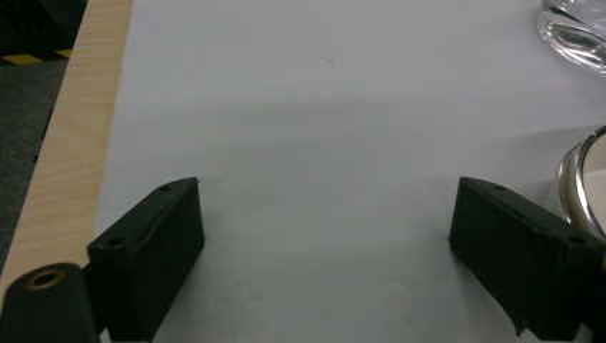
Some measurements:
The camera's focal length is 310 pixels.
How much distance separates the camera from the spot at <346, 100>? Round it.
Depth: 0.13 m.
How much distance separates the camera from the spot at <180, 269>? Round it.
Depth: 0.08 m.
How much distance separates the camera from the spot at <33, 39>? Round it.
Depth: 0.95 m.
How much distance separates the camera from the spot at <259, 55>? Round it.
Depth: 0.14 m.
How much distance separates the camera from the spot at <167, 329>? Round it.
Depth: 0.08 m.
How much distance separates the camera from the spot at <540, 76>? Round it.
Depth: 0.14 m.
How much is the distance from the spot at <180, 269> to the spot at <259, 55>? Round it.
The distance is about 0.10 m.
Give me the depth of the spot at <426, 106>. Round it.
0.13 m.
